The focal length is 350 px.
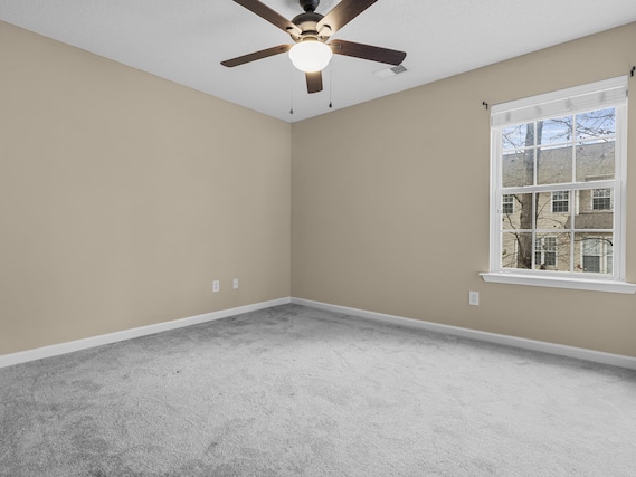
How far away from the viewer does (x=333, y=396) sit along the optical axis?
219 cm

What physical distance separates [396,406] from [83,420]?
1739mm

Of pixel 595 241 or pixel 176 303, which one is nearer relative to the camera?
pixel 595 241

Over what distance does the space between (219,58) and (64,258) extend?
7.22 ft

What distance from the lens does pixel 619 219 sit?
268cm

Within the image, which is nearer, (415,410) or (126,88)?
(415,410)

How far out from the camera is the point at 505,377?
248 cm

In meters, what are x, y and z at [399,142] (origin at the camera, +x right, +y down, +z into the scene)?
(0.91, -1.07, 3.89)

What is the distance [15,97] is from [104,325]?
1987mm

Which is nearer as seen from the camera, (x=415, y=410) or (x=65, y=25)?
(x=415, y=410)

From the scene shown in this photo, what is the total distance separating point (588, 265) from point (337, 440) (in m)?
2.59

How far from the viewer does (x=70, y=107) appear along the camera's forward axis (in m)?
2.97

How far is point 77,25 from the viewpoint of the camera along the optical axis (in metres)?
2.66

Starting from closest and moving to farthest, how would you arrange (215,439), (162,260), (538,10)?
(215,439)
(538,10)
(162,260)

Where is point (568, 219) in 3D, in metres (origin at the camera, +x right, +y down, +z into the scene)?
(2.14, -0.16, 2.99)

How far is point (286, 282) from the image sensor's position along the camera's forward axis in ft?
16.3

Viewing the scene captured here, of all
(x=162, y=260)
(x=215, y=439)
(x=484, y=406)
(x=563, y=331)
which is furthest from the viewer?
(x=162, y=260)

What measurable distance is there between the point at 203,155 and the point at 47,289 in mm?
1987

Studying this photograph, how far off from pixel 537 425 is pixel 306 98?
12.1 feet

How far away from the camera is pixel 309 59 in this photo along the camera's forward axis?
2160 mm

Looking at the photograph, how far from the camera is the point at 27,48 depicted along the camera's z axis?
8.96ft

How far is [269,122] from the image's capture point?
4710 mm

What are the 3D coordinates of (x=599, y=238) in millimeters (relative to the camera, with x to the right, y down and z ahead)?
(2310, 0, 2863)
